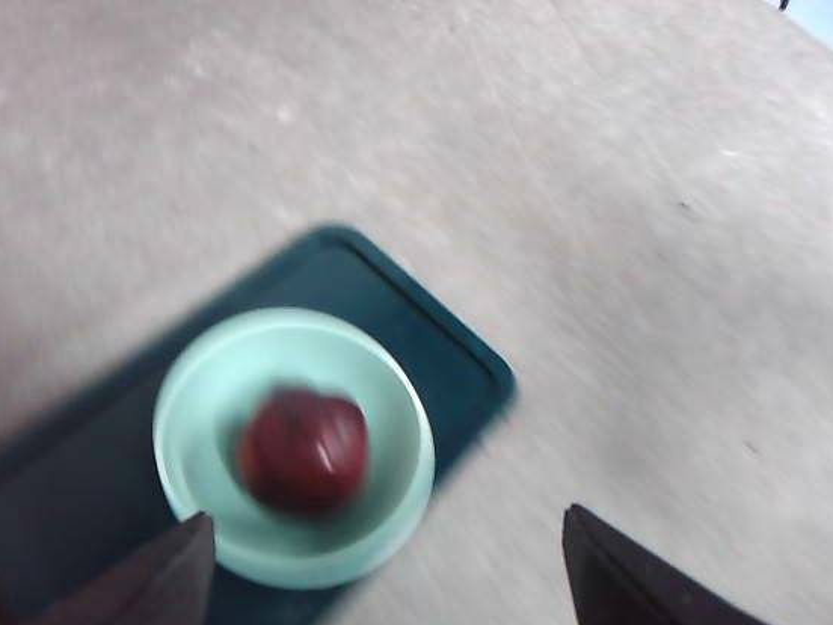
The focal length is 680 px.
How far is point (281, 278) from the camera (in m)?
0.41
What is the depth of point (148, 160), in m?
0.43
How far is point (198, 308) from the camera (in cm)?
38.7
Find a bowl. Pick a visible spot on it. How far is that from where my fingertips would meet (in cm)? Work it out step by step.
Where the fingertips would meet: at (397, 528), depth ~ 12.3 cm
Bowl: at (261, 350), depth ~ 33.7 cm
Ahead = object depth - fingertip depth = 33.7 - 12.3 = 21.4 cm
Right of the fingertips ~ -6.5 cm
Down from the fingertips ~ -3.6 cm
Distance = sqrt(ahead**2 + right**2 + down**2) = sqrt(21.4**2 + (-6.5)**2 + (-3.6)**2) = 22.7 cm
